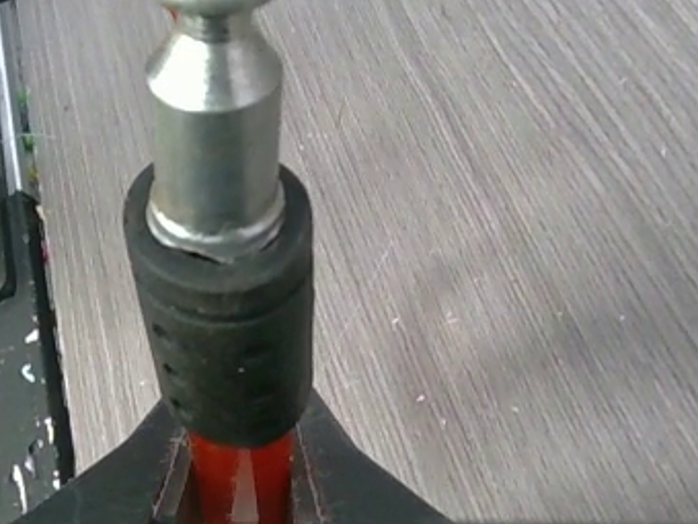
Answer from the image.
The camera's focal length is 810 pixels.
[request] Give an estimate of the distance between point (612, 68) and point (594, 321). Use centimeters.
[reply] 10.5 cm
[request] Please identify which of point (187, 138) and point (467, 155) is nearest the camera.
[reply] point (187, 138)
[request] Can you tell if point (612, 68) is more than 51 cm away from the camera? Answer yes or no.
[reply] no
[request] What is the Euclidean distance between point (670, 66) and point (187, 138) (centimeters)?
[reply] 28.9 cm
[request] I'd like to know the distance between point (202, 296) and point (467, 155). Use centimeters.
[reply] 27.6 cm
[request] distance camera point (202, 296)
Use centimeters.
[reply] 8.5 cm
